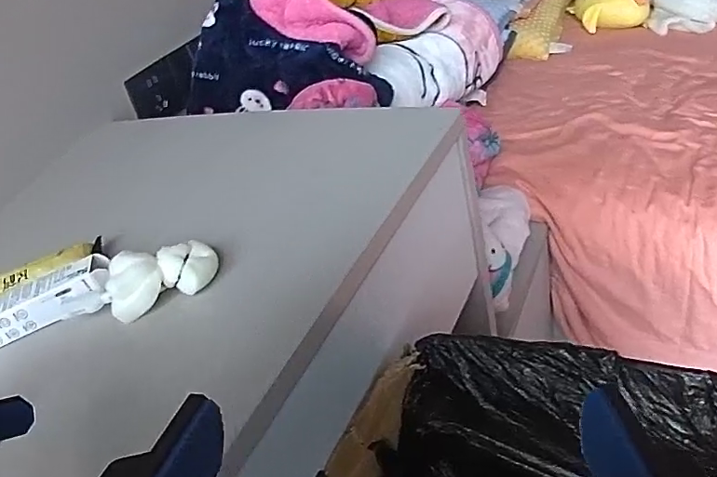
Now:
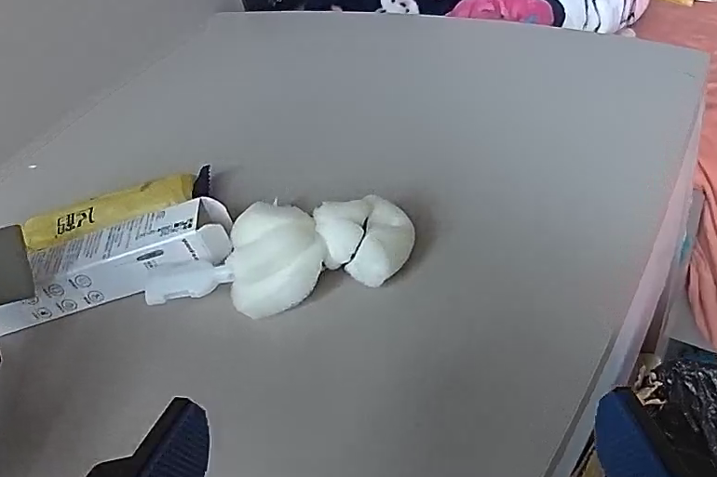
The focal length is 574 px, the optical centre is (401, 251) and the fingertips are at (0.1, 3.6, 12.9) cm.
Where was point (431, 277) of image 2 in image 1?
[227, 284]
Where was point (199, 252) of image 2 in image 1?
[92, 286]
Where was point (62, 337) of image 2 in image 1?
[10, 356]
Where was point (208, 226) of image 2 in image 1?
[97, 270]
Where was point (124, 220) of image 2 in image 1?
[47, 274]
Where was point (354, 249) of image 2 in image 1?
[179, 273]
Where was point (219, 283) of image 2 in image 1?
[104, 303]
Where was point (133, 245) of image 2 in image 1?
[52, 287]
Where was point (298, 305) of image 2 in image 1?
[149, 311]
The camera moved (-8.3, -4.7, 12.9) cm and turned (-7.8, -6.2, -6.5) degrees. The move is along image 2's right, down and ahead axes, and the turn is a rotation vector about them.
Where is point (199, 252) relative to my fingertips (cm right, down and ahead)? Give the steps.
In image 1: (92, 286)
Lens distortion: large, but it has little effect on this depth
Corrected for the turn = (92, 286) rotated by (7.8, 6.2, 6.5) degrees = (169, 178)
Shift in y = 178 - 252 = -74 px
Pixels from centre = 178 - 251 = -73 px
Depth = (focal length * move down - pixels from centre * move ahead) / shift = (574 * (-4.7) - (-73) * 12.9) / (-74) = (-2697.8 - (-941.7)) / (-74) = -1756.1 / (-74) = 23.7 cm
Right of the camera ~ -8.8 cm
Down from the camera ~ 0.0 cm
From the fingertips = (right, down, depth) - fingertips = (-8.8, 0.0, 23.7) - (0.1, 3.6, 12.9) = (-8.9, -3.6, 10.8) cm
Between the fingers? no
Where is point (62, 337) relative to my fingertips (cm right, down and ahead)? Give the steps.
In image 1: (10, 356)
Lens distortion: large, but it has little effect on this depth
Corrected for the turn = (10, 356) rotated by (7.8, 6.2, 6.5) degrees = (94, 235)
Shift in y = 235 - 337 = -102 px
Pixels from centre = 235 - 251 = -16 px
Depth = (focal length * move down - pixels from centre * move ahead) / shift = (574 * (-4.7) - (-16) * 12.9) / (-102) = (-2697.8 - (-206.4)) / (-102) = -2491.4 / (-102) = 24.4 cm
Right of the camera ~ -16.6 cm
Down from the camera ~ 4.2 cm
From the fingertips = (right, down, depth) - fingertips = (-16.6, 4.2, 24.4) - (0.1, 3.6, 12.9) = (-16.7, 0.6, 11.5) cm
Between the fingers? no
